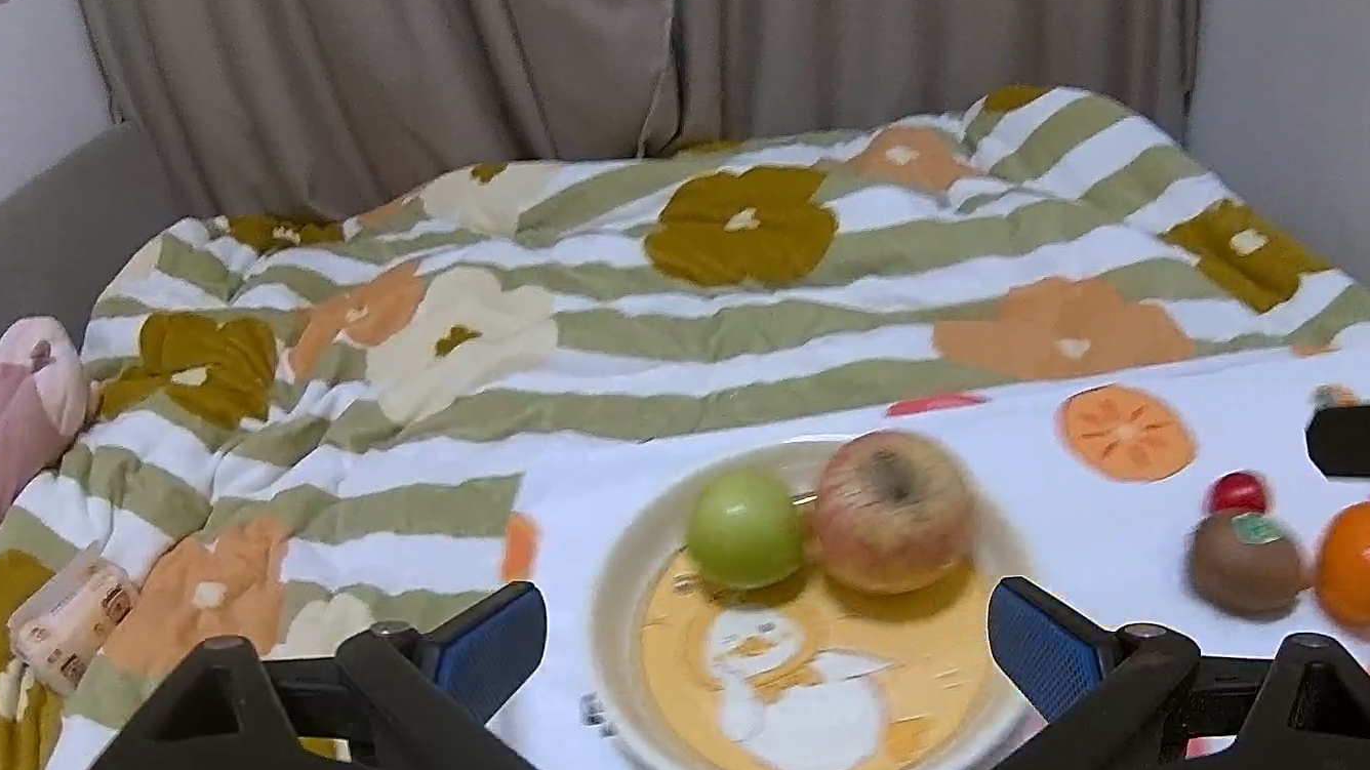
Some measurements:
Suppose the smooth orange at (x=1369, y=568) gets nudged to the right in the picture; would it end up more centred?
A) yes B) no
B
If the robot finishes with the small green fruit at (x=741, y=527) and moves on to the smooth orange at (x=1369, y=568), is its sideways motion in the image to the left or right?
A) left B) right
B
